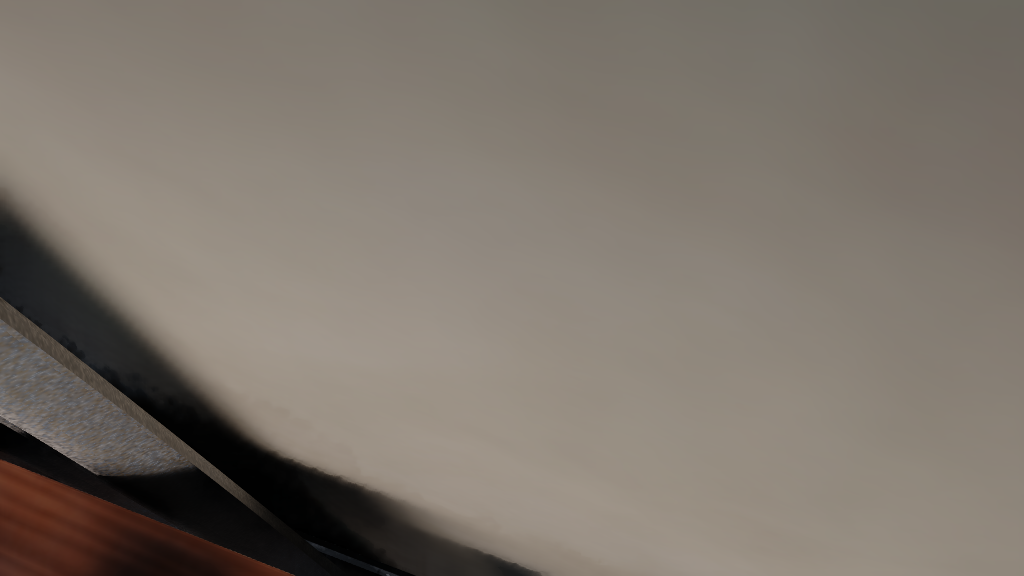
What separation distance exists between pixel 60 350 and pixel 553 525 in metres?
0.433

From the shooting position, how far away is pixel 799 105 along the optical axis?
0.874 feet

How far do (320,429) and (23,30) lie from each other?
0.525m

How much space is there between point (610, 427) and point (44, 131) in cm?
34.4

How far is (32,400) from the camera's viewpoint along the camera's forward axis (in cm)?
77.0

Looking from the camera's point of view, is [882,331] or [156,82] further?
[156,82]

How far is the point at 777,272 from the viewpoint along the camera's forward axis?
347mm

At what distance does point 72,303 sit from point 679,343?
0.565 metres

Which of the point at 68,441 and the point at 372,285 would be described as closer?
the point at 372,285

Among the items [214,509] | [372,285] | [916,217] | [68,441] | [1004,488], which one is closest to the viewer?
[916,217]

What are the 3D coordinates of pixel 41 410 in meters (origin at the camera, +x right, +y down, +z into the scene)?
(-0.384, 0.100, 0.786)

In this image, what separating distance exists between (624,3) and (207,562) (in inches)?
28.35

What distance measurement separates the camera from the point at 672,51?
26.6 centimetres

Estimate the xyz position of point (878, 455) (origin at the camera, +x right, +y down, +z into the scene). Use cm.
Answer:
(17.4, 8.0, 45.9)

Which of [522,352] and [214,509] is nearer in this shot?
[522,352]

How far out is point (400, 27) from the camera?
30.2 cm

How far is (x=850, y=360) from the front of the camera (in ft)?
1.265

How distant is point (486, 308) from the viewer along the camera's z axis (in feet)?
1.564

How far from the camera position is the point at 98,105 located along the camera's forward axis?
0.435 metres

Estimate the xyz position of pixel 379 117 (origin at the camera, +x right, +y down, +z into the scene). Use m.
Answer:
(-0.049, -0.063, 0.354)

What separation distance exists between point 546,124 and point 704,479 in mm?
336

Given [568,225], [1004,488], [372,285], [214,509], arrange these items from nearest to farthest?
[568,225], [1004,488], [372,285], [214,509]

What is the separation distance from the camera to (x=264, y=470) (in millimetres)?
1199
